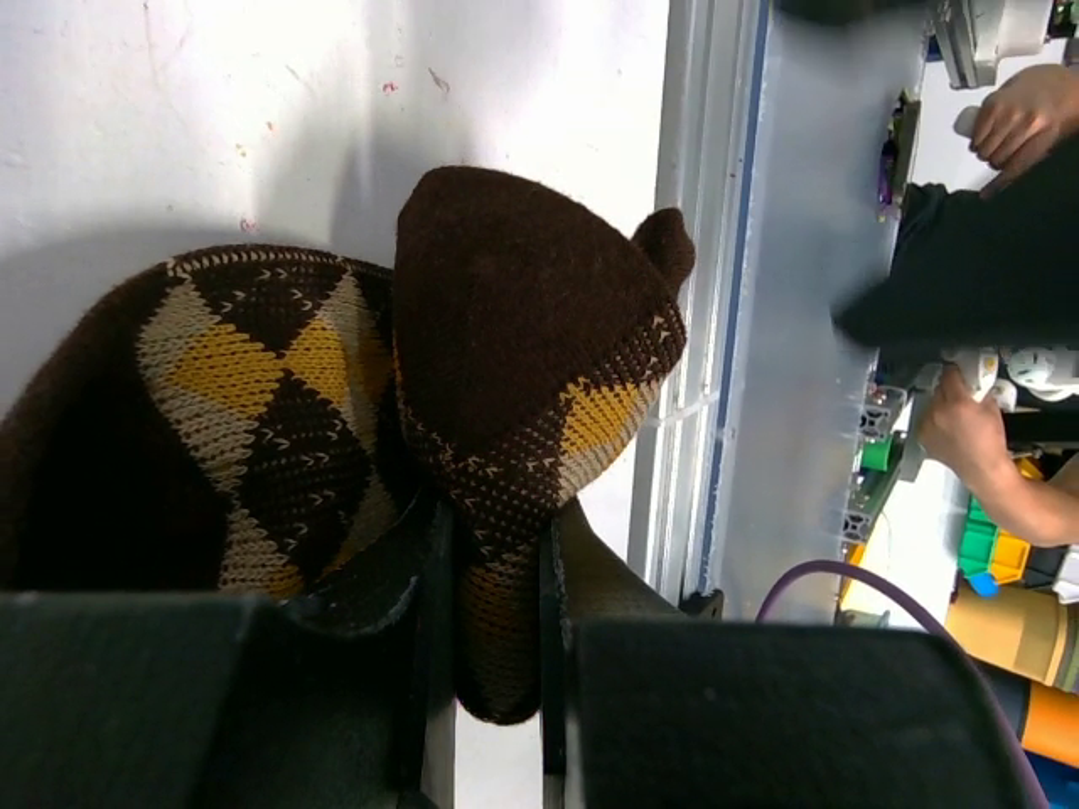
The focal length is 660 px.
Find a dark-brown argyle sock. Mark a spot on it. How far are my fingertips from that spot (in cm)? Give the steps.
Where the fingertips would meet: at (510, 487), depth ≈ 14.9 cm
Dark-brown argyle sock: at (542, 332), depth ≈ 10.9 cm
Forward = object depth − fingertip depth = 10.9 − 14.9 = -4.0 cm
Right of the fingertips ≈ 0.7 cm
Down from the fingertips ≈ -3.0 cm
Straight-line distance = √(forward² + right² + down²) = √((-4.0)² + 0.7² + (-3.0)²) = 5.0 cm
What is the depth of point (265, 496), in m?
0.102
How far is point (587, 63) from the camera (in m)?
0.185
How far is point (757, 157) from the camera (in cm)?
30.1
